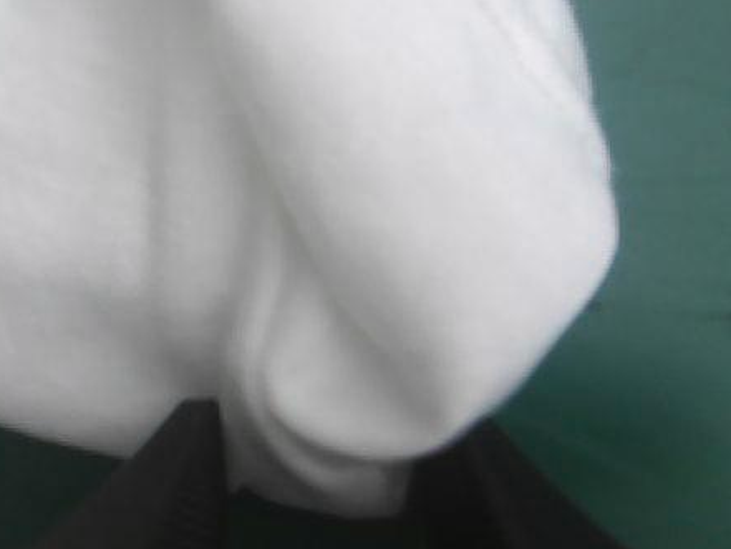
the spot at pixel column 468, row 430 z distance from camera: 0.11 meters.
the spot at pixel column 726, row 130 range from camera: 0.12 meters.
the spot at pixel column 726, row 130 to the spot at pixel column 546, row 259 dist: 0.03 meters.
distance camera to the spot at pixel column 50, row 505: 0.13 meters.
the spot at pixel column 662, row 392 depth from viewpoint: 0.13 meters.
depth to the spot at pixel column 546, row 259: 0.11 meters.
